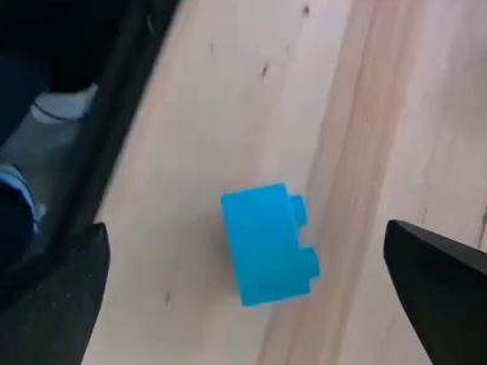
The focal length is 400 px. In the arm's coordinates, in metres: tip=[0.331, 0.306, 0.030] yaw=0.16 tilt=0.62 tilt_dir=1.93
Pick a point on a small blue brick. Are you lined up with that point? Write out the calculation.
Small blue brick: pixel (265, 216)
Where the gripper would land if it went straight down: (259, 246)
Gap right in the image ≈ 0.001 m
Gap up in the image ≈ 0.009 m
Image right, in the arm's axes = (cos(yaw), sin(yaw)) = (cos(0.16), sin(0.16)) = (0.987, 0.159)
Image up, in the arm's axes = (-sin(yaw), cos(yaw)) = (-0.159, 0.987)
Move = gap right × image right + gap up × image up = 0.001 × (0.987, 0.159) + 0.009 × (-0.159, 0.987) = (0.000, 0.009) m
Target = tip + move = (0.331, 0.306) + (0.000, 0.009) = (0.331, 0.315) m
Length of the move = √(0.000² + 0.009²) = 0.009 m
Lined up (within 0.02 m)? 0.009 < 0.02, so yes
